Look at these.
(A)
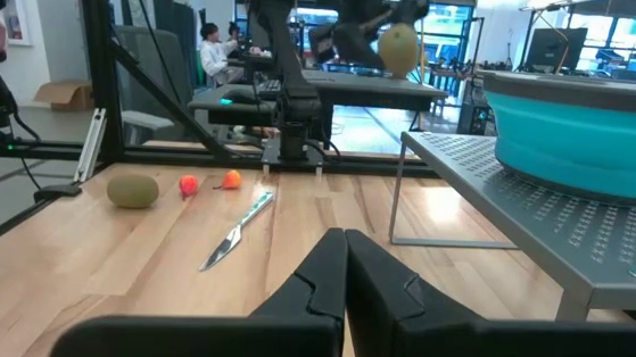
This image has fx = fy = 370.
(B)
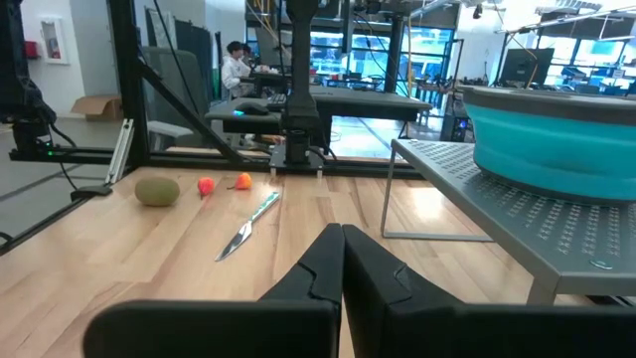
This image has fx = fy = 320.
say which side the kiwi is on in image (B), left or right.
left
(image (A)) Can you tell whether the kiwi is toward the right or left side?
left
